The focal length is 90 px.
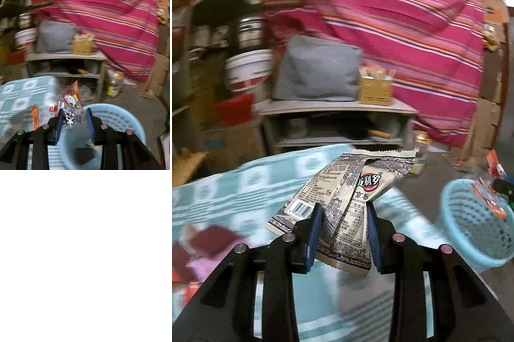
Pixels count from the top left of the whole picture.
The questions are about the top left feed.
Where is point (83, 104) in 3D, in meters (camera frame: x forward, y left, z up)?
(0.982, 0.017, -0.223)

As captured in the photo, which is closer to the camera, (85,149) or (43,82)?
(85,149)

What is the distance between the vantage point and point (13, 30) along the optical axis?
68.7cm

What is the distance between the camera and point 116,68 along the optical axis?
115.7cm

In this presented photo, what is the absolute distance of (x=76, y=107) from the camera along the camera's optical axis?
0.12 metres

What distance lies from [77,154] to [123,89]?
121.4cm

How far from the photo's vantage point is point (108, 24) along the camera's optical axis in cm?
80.7

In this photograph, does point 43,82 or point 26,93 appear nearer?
point 26,93

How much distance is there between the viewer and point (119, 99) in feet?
3.54

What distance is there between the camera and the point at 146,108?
3.102 ft

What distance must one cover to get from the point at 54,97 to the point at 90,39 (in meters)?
0.59

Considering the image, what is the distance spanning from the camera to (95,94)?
1.03 metres

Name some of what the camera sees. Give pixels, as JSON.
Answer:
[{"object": "glass jar", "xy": [114, 85]}]

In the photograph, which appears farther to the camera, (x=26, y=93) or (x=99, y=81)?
(x=99, y=81)

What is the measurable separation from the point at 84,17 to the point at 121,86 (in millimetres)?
960

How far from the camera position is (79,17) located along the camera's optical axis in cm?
77.3

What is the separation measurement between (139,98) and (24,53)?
5.248 ft

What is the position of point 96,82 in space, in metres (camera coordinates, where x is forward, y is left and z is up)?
(1.064, -0.138, 0.029)
